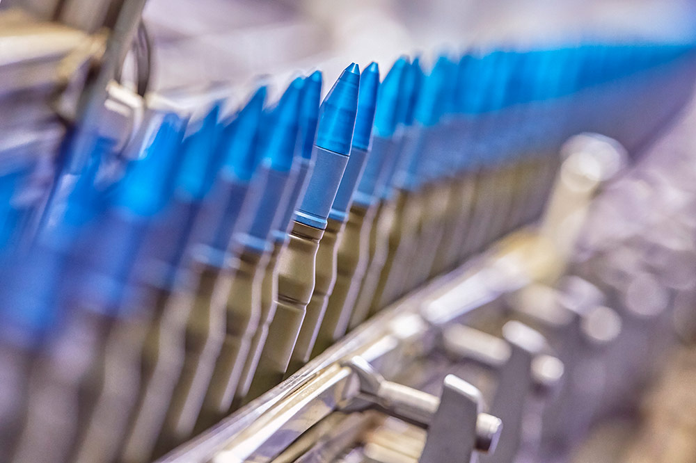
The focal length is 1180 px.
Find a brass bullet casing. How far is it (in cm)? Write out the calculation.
Pixel: (195, 351)
Edges: (161, 455), (214, 266)
Apparent size = √((214 − 161)² + (455 − 266)²) = 196 px
True size ≈ 7.1 cm
Distance = focal length × true size / apparent size = 1180 × 7.1 / 196 = 42.7 cm
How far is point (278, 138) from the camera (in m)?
0.43
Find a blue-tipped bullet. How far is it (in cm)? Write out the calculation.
Pixel: (253, 261)
Edges: (206, 425), (298, 77)
Apparent size = √((298 − 206)² + (425 − 77)²) = 360 px
True size ≈ 13.2 cm
Distance = focal length × true size / apparent size = 1180 × 13.2 / 360 = 43.3 cm
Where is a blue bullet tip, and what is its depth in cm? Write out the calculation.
Pixel: (151, 168)
Edges: (133, 213), (175, 114)
Apparent size = √((175 − 133)² + (213 − 114)²) = 108 px
True size ≈ 3.7 cm
Distance = focal length × true size / apparent size = 1180 × 3.7 / 108 = 40.4 cm
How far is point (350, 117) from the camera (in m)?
0.43
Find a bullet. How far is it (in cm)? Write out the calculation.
Pixel: (209, 288)
Edges: (159, 455), (262, 88)
Apparent size = √((262 − 159)² + (455 − 88)²) = 381 px
True size ≈ 13.7 cm
Distance = focal length × true size / apparent size = 1180 × 13.7 / 381 = 42.4 cm
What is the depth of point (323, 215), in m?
0.44
